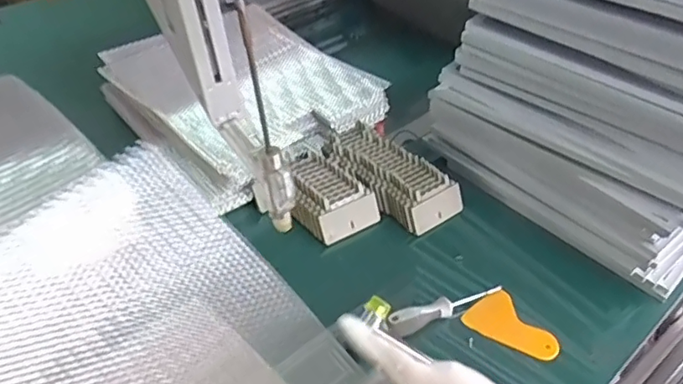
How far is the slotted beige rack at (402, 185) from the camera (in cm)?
77.1
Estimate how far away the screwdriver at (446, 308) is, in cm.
64.5
